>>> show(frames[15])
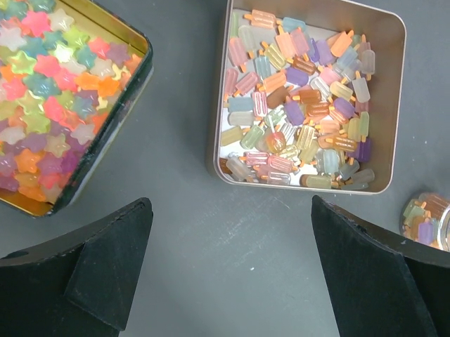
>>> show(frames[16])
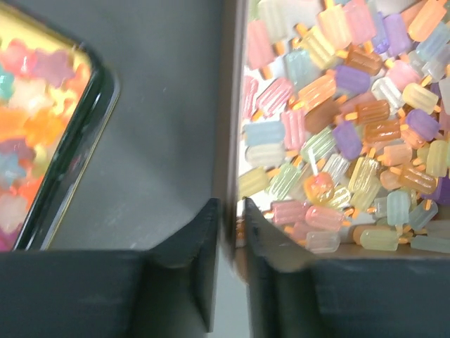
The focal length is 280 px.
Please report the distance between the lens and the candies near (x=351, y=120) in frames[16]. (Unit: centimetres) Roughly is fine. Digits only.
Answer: 19
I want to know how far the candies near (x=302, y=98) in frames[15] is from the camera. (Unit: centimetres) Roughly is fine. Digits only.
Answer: 30
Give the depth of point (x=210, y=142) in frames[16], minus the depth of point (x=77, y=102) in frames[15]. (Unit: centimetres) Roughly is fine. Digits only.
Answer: -7
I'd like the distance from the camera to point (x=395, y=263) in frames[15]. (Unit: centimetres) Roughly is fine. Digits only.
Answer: 7
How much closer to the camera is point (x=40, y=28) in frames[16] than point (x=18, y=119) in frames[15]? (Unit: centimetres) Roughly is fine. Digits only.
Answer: 9
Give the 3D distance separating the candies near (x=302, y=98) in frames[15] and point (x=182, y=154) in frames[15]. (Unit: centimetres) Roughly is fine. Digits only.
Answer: 14
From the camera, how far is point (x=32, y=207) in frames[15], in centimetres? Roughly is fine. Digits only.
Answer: 22
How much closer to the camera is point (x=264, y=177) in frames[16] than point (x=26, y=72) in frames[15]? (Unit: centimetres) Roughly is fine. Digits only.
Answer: 5
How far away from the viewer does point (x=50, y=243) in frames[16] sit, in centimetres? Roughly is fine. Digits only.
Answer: 17
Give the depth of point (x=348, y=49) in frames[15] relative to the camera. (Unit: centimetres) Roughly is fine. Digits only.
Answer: 31
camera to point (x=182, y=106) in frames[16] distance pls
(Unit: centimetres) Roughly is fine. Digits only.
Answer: 17
